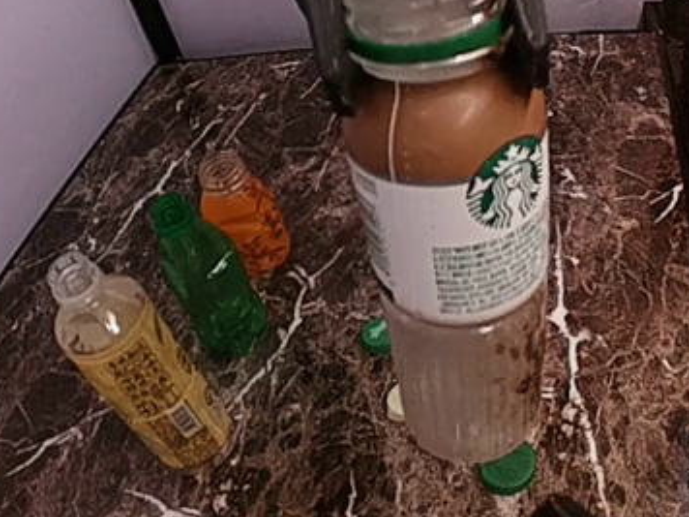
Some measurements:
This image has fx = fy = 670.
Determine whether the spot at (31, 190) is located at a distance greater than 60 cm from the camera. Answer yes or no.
yes
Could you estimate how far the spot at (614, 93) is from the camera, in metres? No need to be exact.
around 0.66 m
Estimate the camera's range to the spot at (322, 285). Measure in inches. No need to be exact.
around 23 in
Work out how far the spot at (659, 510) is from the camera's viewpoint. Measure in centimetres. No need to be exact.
around 38 cm
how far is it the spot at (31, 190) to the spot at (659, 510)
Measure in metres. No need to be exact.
around 0.75 m
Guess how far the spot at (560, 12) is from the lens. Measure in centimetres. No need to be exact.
around 82 cm
